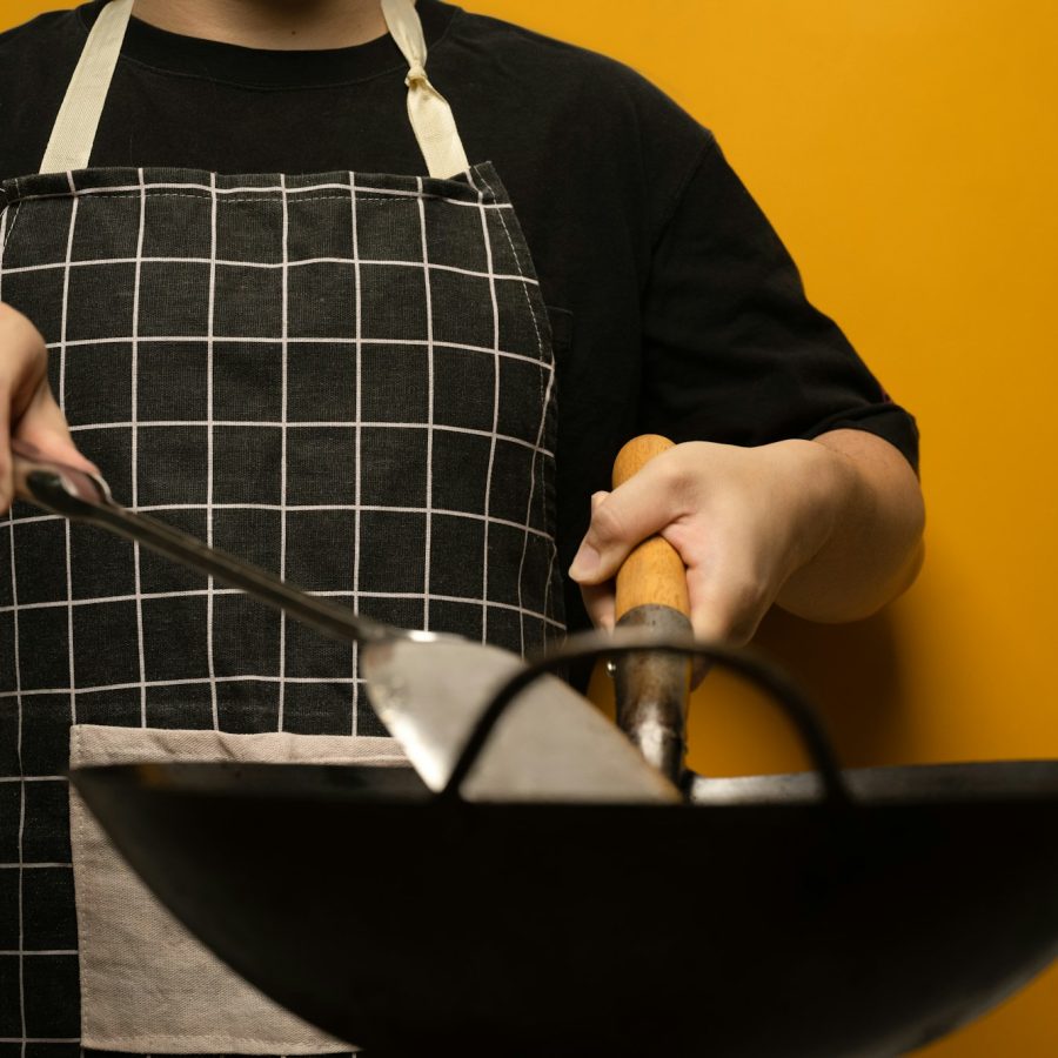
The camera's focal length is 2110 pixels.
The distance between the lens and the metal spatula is 33.2 in.
